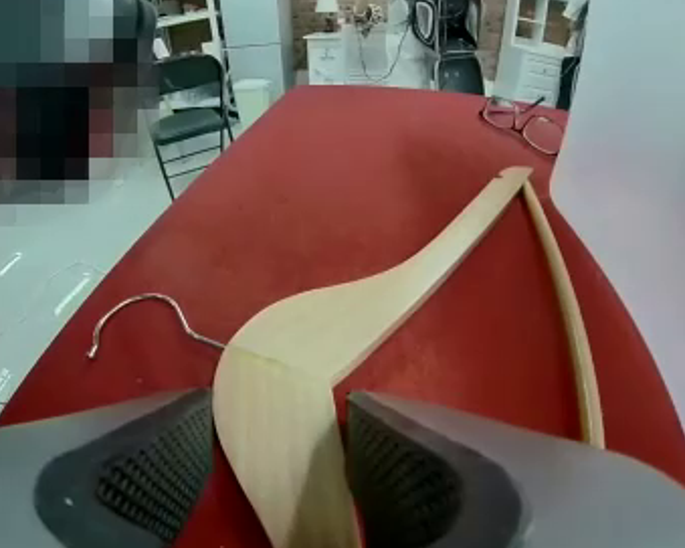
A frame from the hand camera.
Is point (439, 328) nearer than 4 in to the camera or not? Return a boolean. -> false
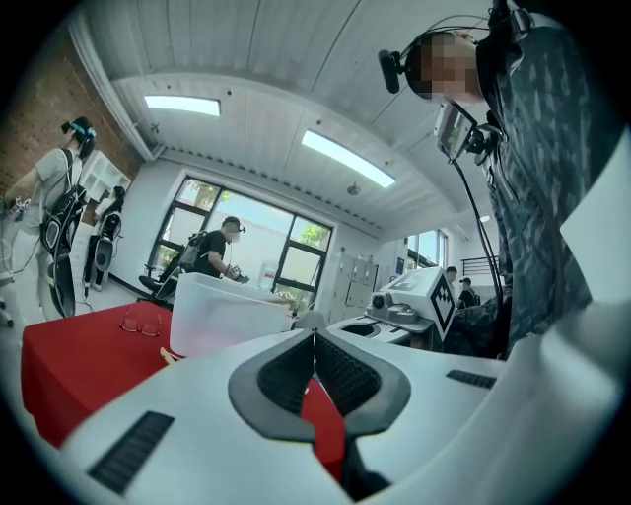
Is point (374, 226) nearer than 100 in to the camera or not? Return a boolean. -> false
